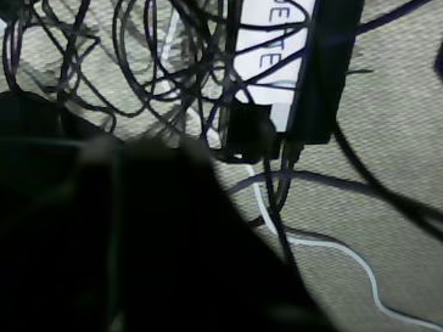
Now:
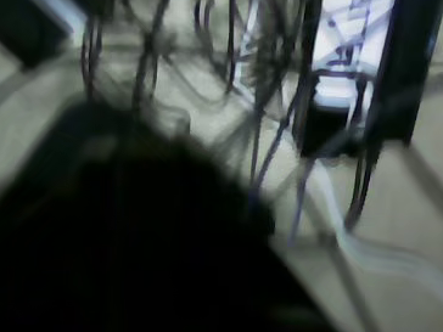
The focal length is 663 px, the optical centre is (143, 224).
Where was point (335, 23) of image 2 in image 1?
[255, 30]
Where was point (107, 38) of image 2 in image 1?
[28, 40]
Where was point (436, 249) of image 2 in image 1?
[354, 232]
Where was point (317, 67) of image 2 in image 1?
[239, 68]
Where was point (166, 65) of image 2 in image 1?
[89, 65]
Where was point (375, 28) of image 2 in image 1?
[295, 35]
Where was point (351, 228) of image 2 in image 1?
[275, 213]
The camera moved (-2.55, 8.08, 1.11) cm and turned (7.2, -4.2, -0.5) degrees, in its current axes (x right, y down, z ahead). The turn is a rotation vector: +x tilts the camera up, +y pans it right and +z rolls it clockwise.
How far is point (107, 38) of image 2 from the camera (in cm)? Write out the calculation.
In image 1: (28, 40)
Lens distortion: small
With the camera's turn undone = (28, 40) rotated by (-7.2, 4.2, 0.5) degrees = (81, 128)
Shift in y = 128 - 38 = 90 px
Pixels from centre = 128 - 224 = -96 px
Depth = (focal length · move down - pixels from centre · move ahead) / shift = (663 · 8.08 - (-96) · 1.11) / 90 = (5357.04 - (-106.56)) / 90 = 5463.6 / 90 = 60.7 cm
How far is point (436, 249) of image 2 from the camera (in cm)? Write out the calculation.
In image 1: (354, 232)
Lens distortion: small
With the camera's turn undone = (354, 232) rotated by (-7.2, 4.2, 0.5) degrees = (411, 319)
Shift in y = 319 - 249 = 70 px
Pixels from centre = 319 - 224 = 95 px
Depth = (focal length · move down - pixels from centre · move ahead) / shift = (663 · 8.08 - 95 · 1.11) / 70 = (5357.04 - 105.45) / 70 = 5251.59 / 70 = 75.0 cm
